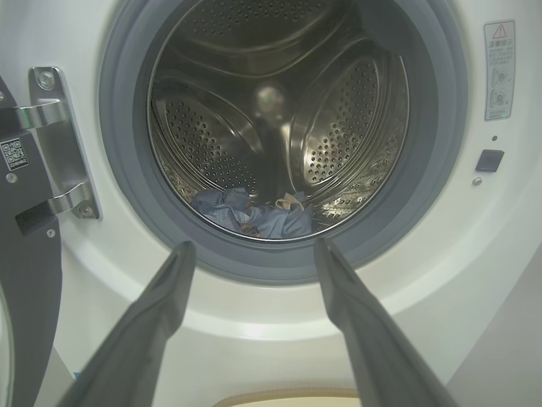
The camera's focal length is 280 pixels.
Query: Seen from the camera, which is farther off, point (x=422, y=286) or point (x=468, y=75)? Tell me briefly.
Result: For point (x=422, y=286) versus point (x=468, y=75), the deeper object is point (x=422, y=286).
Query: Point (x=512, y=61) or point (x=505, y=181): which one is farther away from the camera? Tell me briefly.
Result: Comparing point (x=505, y=181) and point (x=512, y=61), the more distant object is point (x=505, y=181).
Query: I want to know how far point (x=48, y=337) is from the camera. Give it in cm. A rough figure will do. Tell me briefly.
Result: In camera coordinates, point (x=48, y=337) has a depth of 23 centimeters.
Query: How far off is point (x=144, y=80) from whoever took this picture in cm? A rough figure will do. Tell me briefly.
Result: Point (x=144, y=80) is at a depth of 25 centimeters.
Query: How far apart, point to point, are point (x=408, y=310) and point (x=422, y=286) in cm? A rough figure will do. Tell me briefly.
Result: A string stretched from point (x=408, y=310) to point (x=422, y=286) would measure 4 centimeters.
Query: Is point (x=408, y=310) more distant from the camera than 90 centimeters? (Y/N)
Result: N.
